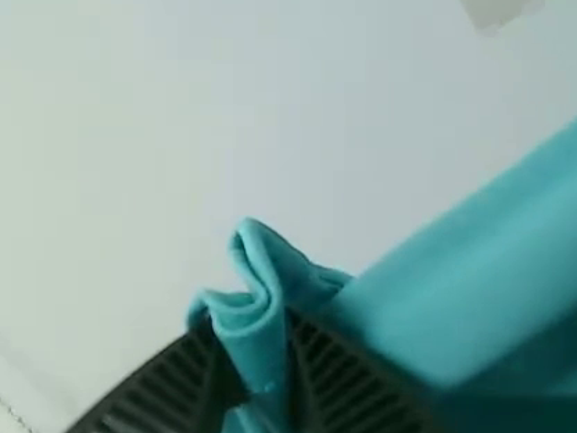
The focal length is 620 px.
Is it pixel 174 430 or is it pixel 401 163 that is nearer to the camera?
pixel 174 430

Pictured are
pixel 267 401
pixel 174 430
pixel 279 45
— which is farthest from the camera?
pixel 279 45

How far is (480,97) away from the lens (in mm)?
541

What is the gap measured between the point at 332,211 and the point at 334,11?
0.168 m

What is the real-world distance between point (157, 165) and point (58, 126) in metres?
0.084

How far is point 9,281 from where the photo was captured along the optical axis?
0.540 m

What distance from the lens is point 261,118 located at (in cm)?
53.1

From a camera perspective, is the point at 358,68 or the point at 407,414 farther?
the point at 358,68

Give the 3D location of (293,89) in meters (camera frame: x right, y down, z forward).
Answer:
(0.004, -0.107, 0.528)

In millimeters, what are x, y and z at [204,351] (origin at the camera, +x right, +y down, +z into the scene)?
(-15, 25, 114)

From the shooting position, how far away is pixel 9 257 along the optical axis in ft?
1.759

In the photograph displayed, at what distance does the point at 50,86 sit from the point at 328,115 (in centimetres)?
22.8

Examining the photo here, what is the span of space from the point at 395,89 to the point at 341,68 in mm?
50

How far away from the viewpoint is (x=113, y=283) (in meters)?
0.549

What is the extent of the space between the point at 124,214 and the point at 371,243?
21.8 cm

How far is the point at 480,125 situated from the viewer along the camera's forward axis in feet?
1.793

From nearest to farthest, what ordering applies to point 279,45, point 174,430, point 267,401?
1. point 174,430
2. point 267,401
3. point 279,45

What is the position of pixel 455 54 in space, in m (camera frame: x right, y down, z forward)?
(0.143, -0.138, 0.533)

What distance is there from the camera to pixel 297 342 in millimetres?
117

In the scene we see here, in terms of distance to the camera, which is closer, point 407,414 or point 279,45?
point 407,414

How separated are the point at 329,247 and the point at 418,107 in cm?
14.5

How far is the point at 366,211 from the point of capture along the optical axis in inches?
21.87

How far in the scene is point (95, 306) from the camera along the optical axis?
1.810ft
